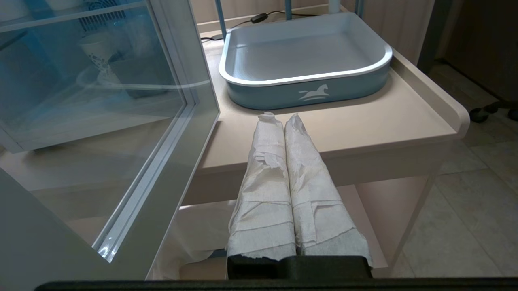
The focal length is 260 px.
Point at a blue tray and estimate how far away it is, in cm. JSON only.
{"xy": [307, 89], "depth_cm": 47.6}
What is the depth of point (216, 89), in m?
0.59
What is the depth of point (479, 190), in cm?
131.3
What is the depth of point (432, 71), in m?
2.16
